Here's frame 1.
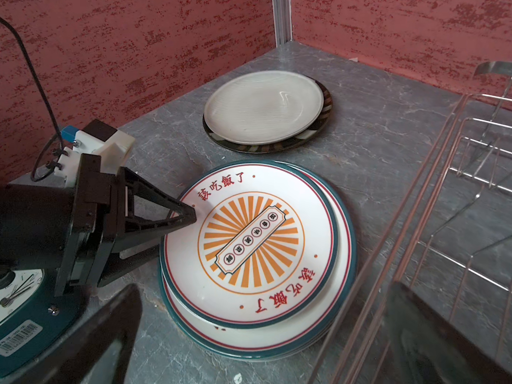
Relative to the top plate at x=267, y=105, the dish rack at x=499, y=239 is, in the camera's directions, 230 mm right, 166 mm down and 197 mm back.
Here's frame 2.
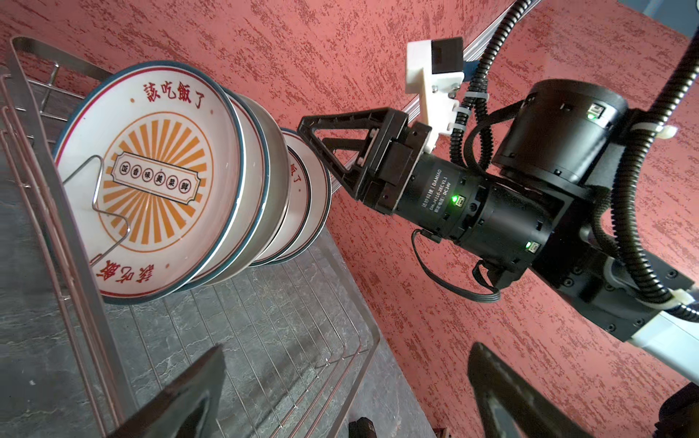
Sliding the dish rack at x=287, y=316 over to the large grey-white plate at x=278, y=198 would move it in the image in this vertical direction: up.
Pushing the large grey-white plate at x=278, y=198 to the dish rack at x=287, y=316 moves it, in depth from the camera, farther
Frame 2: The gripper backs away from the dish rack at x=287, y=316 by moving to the right.
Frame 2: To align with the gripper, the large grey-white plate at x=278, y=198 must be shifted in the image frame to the right.
